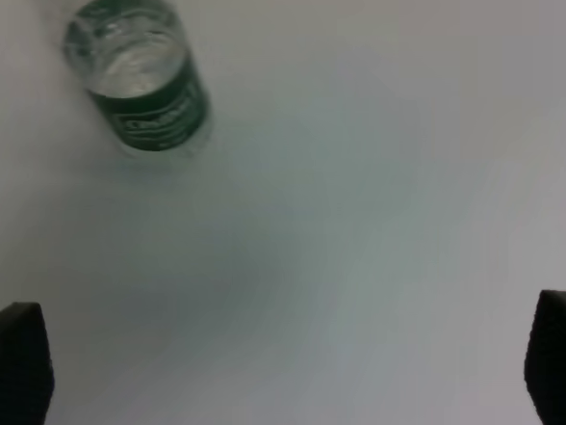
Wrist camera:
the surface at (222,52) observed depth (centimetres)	34.6
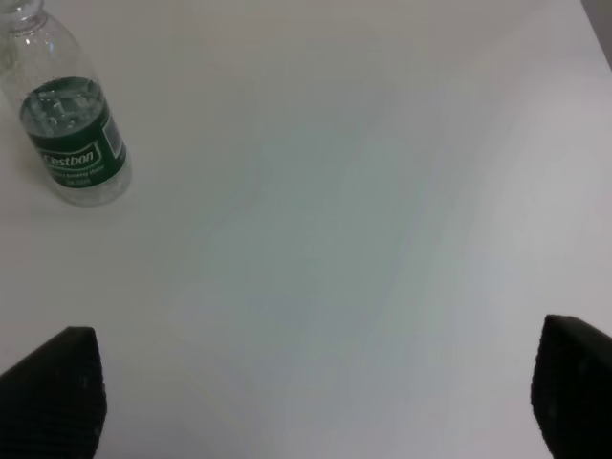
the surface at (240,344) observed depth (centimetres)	36.7
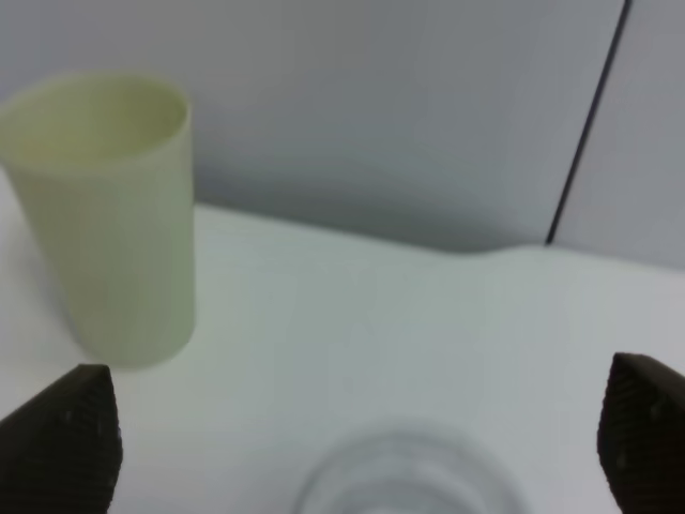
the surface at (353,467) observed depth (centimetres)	25.2
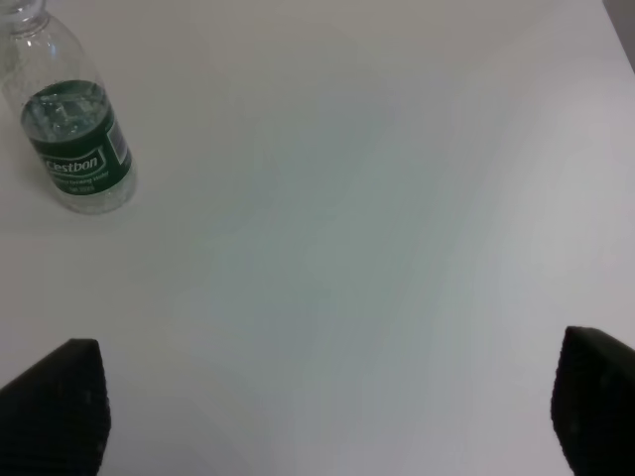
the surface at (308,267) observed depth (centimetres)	41.0
